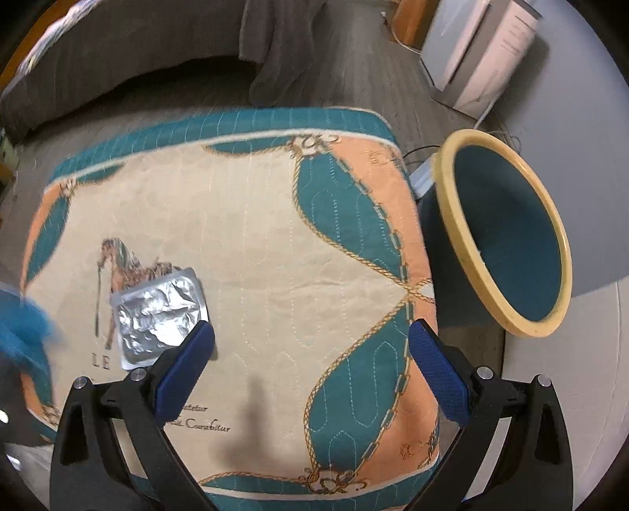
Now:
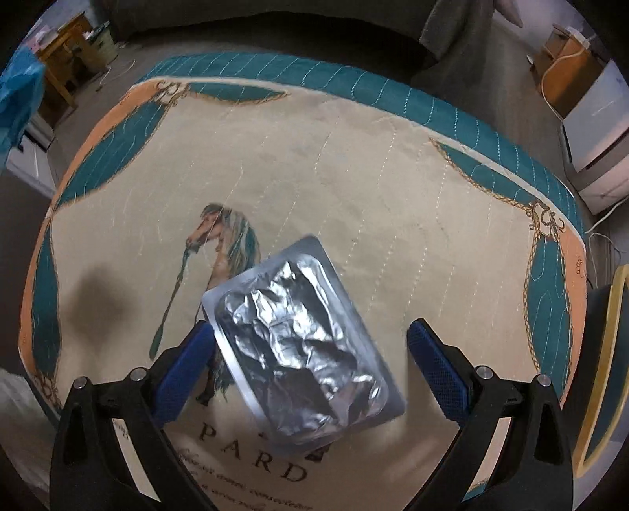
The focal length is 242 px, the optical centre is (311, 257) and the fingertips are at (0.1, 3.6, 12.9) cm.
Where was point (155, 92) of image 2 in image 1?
[60, 190]
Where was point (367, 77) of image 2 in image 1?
[165, 127]
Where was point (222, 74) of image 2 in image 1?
[93, 164]
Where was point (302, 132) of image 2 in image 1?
[137, 180]
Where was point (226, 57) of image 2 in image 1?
[92, 151]
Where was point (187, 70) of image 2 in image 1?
[74, 168]
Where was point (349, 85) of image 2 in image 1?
[155, 139]
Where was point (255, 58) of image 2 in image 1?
[107, 145]
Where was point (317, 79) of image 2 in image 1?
[139, 144]
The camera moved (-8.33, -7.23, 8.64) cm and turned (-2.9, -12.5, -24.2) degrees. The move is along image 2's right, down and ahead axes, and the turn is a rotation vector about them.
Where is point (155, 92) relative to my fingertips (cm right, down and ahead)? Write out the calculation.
In image 1: (60, 190)
Lens distortion: too large to triangulate
Depth by eye ~ 15.0 cm
Right of the camera ~ -14.5 cm
Down from the camera ~ -15.4 cm
Offset = (right, down, depth) - fingertips = (-14.5, -15.4, 15.0) - (0.1, 3.6, 12.9) = (-14.6, -19.0, 2.1) cm
Between the fingers? no
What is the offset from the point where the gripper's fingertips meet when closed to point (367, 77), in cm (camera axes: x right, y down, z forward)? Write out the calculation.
In image 1: (165, 127)
Lens distortion: too large to triangulate
Depth by eye ~ 14.2 cm
Right of the camera ~ 4.3 cm
Down from the camera ~ -13.6 cm
Offset = (right, down, depth) - fingertips = (4.3, -13.6, 14.2) - (0.1, 3.6, 12.9) = (4.2, -17.2, 1.3) cm
Between the fingers? no
